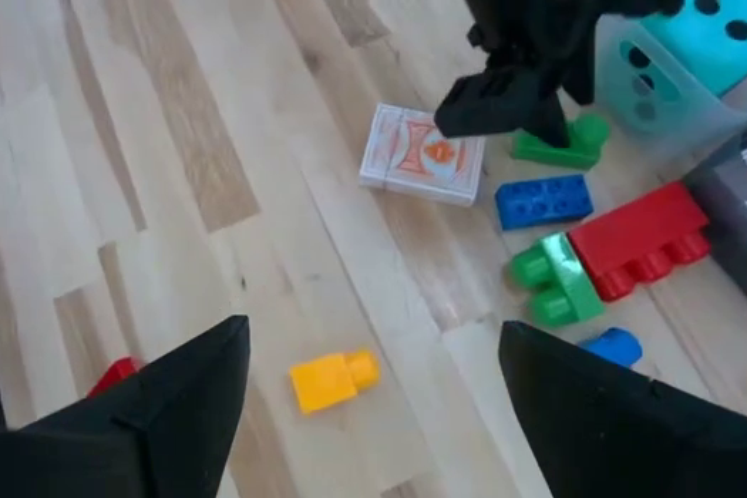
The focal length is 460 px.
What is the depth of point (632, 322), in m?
0.342
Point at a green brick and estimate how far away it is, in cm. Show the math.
Pixel: (547, 268)
Endpoints: (533, 246), (573, 322)
Size in the image = sqrt((573 - 533)^2 + (322 - 246)^2) = 86 px
True size: about 5.9 cm
Distance = focal length * true size / size in the image = 460 * 5.9 / 86 = 31.6 cm
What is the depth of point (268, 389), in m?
0.337
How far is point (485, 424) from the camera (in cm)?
32.5
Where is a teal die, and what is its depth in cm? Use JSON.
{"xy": [723, 36], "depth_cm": 30.8}
